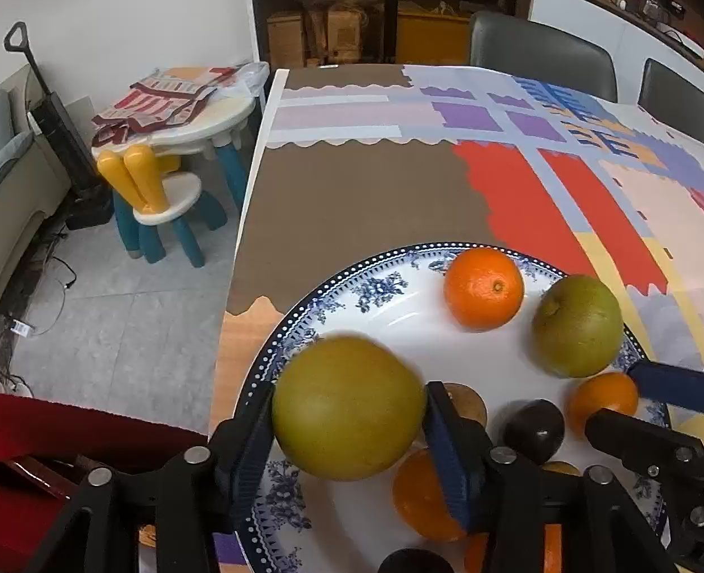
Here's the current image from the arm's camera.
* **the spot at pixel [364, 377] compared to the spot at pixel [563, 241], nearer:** the spot at pixel [364, 377]
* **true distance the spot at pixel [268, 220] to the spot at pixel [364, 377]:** 16 centimetres
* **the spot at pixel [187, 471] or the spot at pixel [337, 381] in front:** the spot at pixel [187, 471]
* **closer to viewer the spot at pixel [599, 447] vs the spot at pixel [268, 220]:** the spot at pixel [599, 447]
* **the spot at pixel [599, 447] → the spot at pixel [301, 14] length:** 127 centimetres
